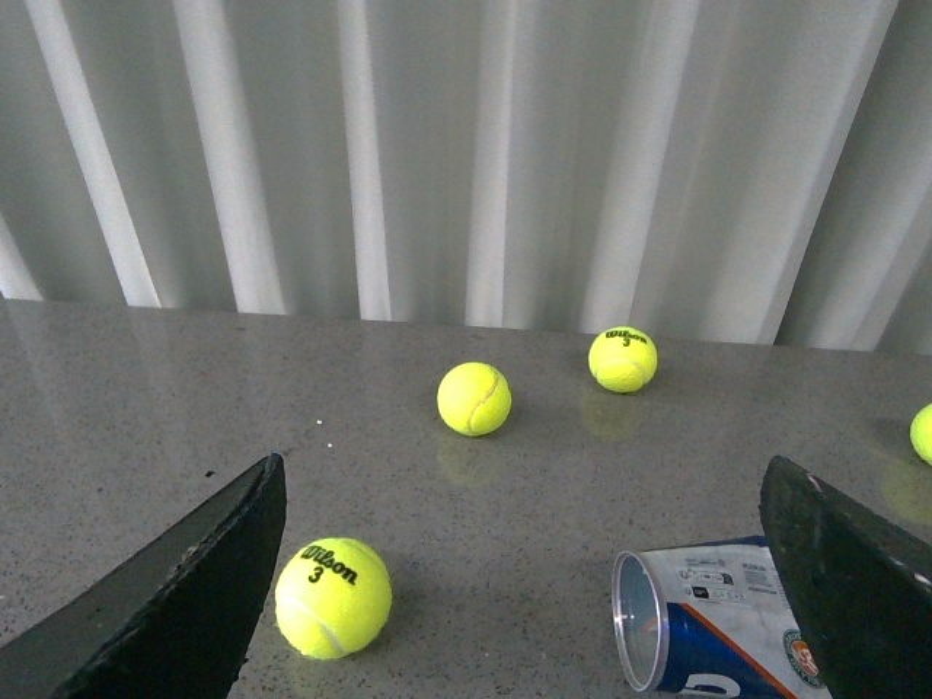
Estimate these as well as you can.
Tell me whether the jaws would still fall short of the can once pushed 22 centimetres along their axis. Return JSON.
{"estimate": false}
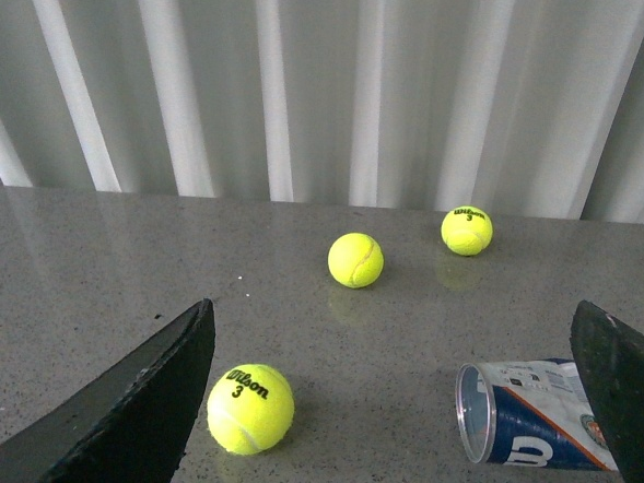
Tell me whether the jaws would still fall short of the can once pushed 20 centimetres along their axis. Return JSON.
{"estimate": false}
